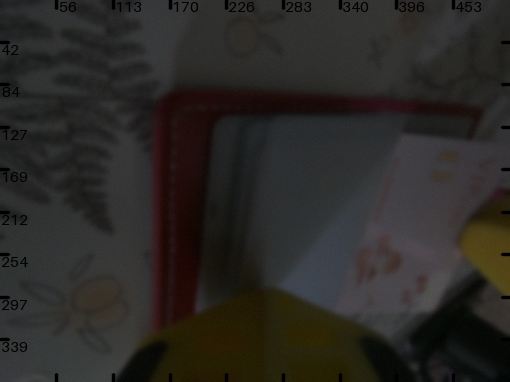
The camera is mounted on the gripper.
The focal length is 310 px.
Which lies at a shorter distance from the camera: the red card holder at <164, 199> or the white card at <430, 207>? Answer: the red card holder
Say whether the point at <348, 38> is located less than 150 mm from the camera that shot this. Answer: yes
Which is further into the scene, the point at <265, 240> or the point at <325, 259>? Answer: the point at <325, 259>
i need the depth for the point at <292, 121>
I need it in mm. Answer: 72 mm
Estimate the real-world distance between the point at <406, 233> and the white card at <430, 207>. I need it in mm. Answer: 14 mm
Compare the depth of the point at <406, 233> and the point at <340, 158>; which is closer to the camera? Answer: the point at <340, 158>
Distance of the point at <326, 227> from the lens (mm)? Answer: 99 mm
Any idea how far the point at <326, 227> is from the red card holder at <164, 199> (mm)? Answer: 53 mm
